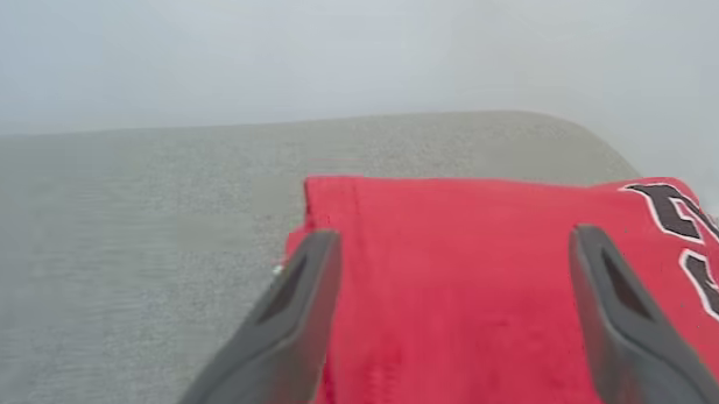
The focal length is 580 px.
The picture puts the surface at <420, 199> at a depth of 23 centimetres.
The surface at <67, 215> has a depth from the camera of 31 centimetres.
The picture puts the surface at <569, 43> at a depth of 55 centimetres.
